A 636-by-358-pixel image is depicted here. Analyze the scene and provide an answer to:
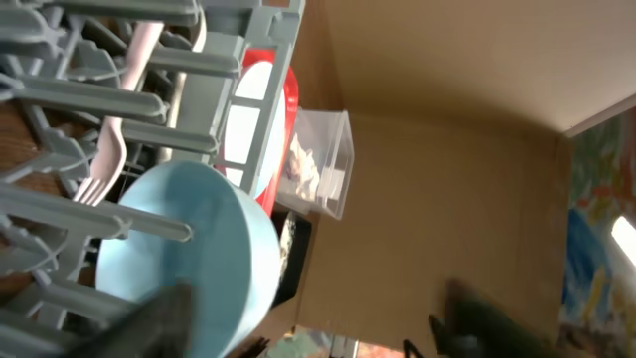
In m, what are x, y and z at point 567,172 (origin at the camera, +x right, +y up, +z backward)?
(0.801, 0.024, -1.025)

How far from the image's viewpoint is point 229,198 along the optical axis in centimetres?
17.8

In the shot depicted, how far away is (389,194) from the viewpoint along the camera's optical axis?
1127 millimetres

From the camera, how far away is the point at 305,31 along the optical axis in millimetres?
596

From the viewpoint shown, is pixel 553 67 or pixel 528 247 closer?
pixel 553 67

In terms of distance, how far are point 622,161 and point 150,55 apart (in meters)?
3.20

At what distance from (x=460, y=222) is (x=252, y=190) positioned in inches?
38.53

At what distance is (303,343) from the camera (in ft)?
7.80

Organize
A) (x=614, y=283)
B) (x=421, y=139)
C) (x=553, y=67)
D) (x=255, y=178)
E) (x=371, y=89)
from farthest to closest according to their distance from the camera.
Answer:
1. (x=614, y=283)
2. (x=421, y=139)
3. (x=371, y=89)
4. (x=553, y=67)
5. (x=255, y=178)

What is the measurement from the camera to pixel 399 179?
1128mm

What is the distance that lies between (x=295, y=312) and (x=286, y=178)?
625 mm

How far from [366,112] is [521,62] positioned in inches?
20.29

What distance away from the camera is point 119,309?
0.18 m

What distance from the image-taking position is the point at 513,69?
0.76 m

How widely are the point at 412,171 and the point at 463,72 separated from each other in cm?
39.7

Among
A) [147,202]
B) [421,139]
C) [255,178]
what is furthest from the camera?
[421,139]

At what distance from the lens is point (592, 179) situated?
2.38m

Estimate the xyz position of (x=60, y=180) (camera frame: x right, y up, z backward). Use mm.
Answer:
(-154, 0, -190)

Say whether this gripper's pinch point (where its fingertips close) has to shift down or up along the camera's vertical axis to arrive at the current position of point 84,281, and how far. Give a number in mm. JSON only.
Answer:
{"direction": "down", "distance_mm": 38}

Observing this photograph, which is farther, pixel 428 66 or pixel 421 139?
pixel 421 139

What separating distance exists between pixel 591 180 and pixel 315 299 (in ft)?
8.02

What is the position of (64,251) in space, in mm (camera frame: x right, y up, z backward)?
(-160, -45, -201)

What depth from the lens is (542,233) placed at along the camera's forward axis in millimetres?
1008

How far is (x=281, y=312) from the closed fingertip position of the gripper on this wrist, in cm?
82.5

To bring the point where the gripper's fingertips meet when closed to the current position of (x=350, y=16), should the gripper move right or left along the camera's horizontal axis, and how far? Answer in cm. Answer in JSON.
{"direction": "right", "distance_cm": 7.0}

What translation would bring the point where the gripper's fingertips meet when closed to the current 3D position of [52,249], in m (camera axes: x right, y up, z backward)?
(-0.138, -0.002, -0.071)

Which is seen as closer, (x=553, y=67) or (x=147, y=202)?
(x=147, y=202)
